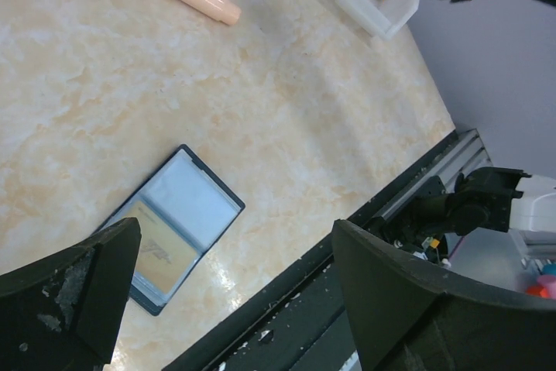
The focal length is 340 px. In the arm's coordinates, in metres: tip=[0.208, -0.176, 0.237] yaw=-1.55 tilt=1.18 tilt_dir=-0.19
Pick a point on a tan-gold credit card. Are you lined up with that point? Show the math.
Tan-gold credit card: pixel (166, 255)
Going straight down, the gripper lands at: (132, 253)
Offset right in the picture ≈ 0.033 m
Offset up in the picture ≈ -0.001 m
Picture right, in the arm's axes = (cos(yaw), sin(yaw)) = (cos(-1.55), sin(-1.55)) = (0.021, -1.000)
Picture up, in the arm's axes = (-sin(yaw), cos(yaw)) = (1.000, 0.021)
Move = offset right * picture right + offset up * picture up = 0.033 * (0.021, -1.000) + (-0.001) * (1.000, 0.021) = (0.000, -0.033) m
Goal = tip + move = (0.208, -0.176) + (0.000, -0.033) = (0.208, -0.209) m
Length of the move = sqrt(0.000^2 + (-0.033)^2) = 0.033 m
Lined up (within 0.02 m)? 0.033 >= 0.02, so no
